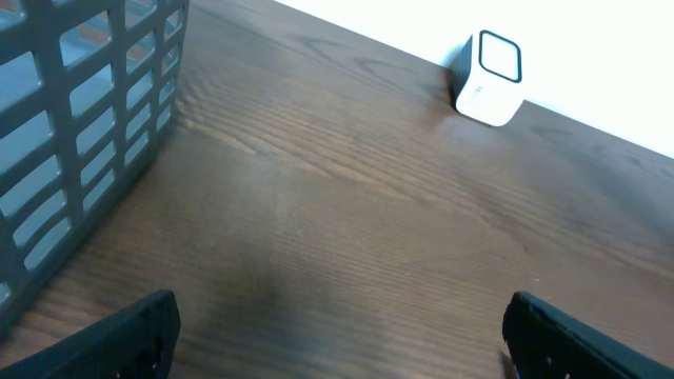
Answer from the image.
(1) Is the large grey slatted basket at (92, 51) less than 80 millimetres away from the gripper tips or not? Reply YES or NO.
Solution: NO
